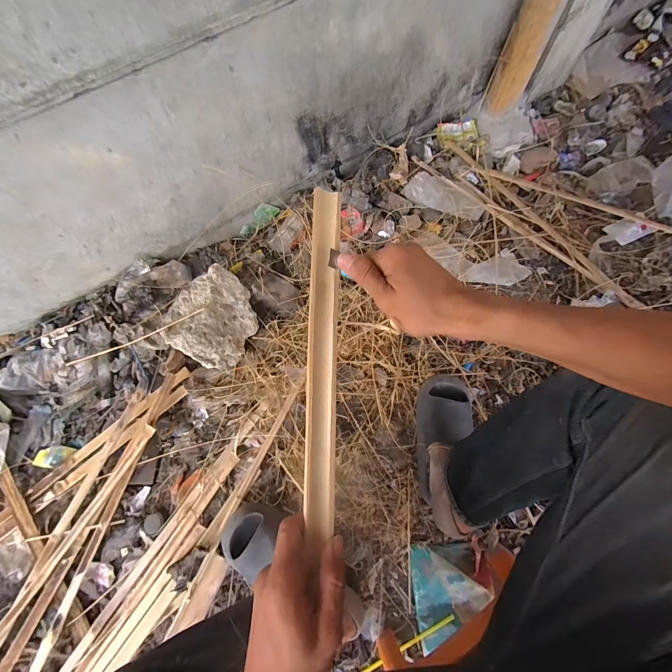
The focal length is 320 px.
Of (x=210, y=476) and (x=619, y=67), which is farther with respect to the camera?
(x=619, y=67)

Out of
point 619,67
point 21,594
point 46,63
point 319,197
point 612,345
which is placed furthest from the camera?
point 619,67

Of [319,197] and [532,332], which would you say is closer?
[532,332]

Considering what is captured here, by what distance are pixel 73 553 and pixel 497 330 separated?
0.900 metres

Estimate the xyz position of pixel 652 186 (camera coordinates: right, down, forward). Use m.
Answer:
(0.817, -0.386, 0.848)

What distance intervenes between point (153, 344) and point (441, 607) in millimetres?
839

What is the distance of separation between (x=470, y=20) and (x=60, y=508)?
146.3cm

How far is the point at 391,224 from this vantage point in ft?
3.017

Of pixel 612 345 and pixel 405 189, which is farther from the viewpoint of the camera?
pixel 405 189

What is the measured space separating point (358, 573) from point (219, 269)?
2.393 ft

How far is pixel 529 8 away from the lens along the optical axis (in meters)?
0.755

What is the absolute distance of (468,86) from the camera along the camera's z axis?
91.5cm

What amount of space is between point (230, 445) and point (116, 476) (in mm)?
241

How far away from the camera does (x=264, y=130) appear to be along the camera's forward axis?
71.7 cm

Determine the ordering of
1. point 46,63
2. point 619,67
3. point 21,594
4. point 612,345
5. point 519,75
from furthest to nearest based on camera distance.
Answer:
point 619,67 → point 519,75 → point 21,594 → point 46,63 → point 612,345

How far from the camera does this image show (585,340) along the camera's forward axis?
0.257 meters

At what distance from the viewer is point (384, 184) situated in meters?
0.944

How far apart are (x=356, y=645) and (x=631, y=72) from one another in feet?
5.472

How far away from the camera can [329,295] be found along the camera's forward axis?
1.059 ft

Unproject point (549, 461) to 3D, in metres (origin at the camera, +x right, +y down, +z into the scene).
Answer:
(0.275, 0.162, 0.426)

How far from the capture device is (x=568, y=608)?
13.92 inches

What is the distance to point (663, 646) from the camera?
31.1cm

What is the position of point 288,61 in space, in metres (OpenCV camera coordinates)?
(-0.094, -0.536, 0.626)
